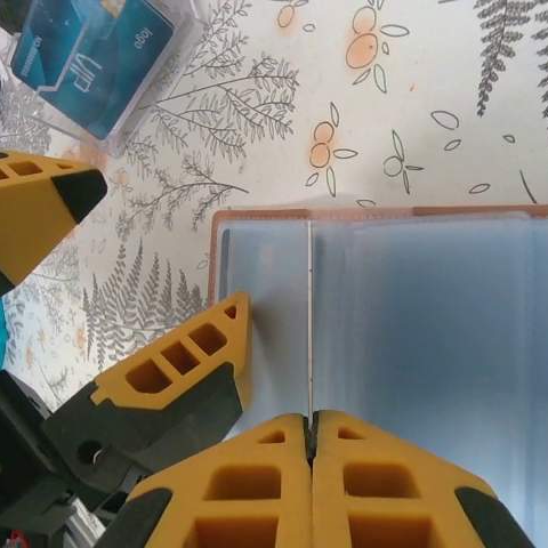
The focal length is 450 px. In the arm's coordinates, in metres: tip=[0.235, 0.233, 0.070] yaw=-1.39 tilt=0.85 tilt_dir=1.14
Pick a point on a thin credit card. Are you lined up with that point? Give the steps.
Thin credit card: at (86, 54)
Going straight down, the gripper lands at: (425, 391)
Gap right in the image ≈ -0.168 m
Gap up in the image ≈ 0.141 m
Image right, in the arm's axes = (cos(yaw), sin(yaw)) = (cos(-1.39), sin(-1.39)) = (0.180, -0.984)
Image up, in the arm's axes = (-sin(yaw), cos(yaw)) = (0.984, 0.180)
Move = gap right × image right + gap up × image up = -0.168 × (0.180, -0.984) + 0.141 × (0.984, 0.180) = (0.109, 0.191) m
Target = tip + move = (0.235, 0.233) + (0.109, 0.191) = (0.344, 0.424) m
Distance to move = √(0.109² + 0.191²) = 0.220 m
Lined up (within 0.02 m)? 0.220 ≥ 0.02, so no
